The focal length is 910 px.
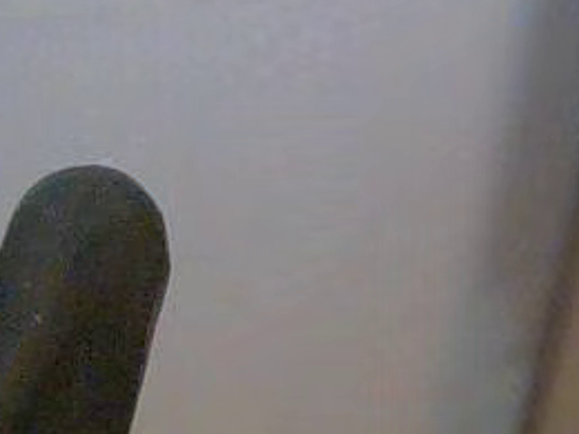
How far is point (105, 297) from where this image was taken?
0.278ft

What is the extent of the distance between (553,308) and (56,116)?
511mm

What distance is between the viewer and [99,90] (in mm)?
512

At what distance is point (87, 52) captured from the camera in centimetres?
49.8

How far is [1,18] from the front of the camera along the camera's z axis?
467mm

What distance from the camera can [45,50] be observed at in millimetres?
486

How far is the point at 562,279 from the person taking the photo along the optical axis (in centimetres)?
81.5

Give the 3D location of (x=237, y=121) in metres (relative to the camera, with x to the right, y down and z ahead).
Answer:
(-0.031, -0.059, 0.566)

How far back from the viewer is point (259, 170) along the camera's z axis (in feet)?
1.95

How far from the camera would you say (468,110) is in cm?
65.5

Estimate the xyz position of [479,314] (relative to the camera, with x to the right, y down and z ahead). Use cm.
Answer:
(16.9, 8.7, 79.6)

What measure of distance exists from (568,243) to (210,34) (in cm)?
42.0

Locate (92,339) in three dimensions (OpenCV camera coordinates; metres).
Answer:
(-0.017, 0.011, 0.081)

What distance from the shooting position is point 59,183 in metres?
0.10

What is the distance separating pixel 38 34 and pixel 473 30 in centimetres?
29.0
